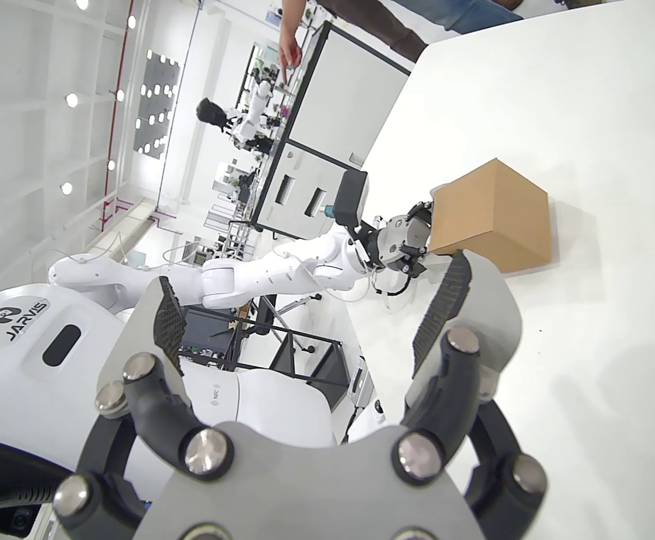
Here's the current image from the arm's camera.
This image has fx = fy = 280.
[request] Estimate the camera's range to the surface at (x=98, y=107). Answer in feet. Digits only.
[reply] 15.5
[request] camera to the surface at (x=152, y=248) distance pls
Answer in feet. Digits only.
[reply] 18.3
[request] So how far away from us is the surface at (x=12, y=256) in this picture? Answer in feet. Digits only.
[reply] 12.6
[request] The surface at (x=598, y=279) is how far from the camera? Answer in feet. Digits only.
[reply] 0.8
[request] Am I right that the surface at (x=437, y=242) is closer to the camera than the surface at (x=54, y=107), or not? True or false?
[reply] true
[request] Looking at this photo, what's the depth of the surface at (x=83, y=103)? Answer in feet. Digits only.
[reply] 14.3
